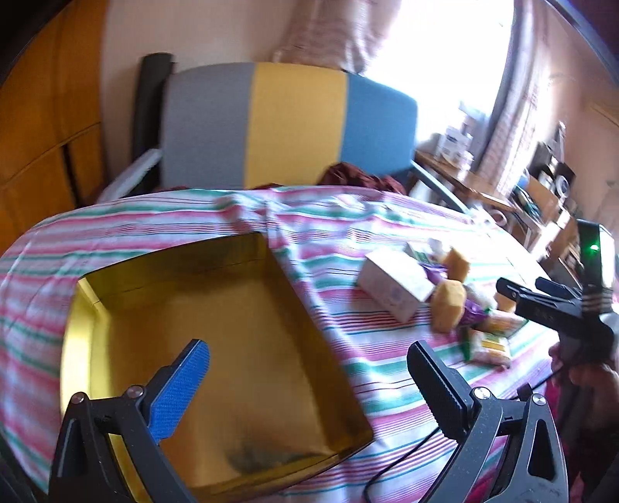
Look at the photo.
Tell me if the point at x=191, y=115 is farther away than the point at x=254, y=299.
Answer:
yes
How far into the scene is the point at x=355, y=82, counting from the camera? Report lengths in millimeters.
Answer:
around 752 millimeters
Estimate how far from the lens the point at x=370, y=281 is. Report lengths in millimeters.
Answer:
around 320 millimeters
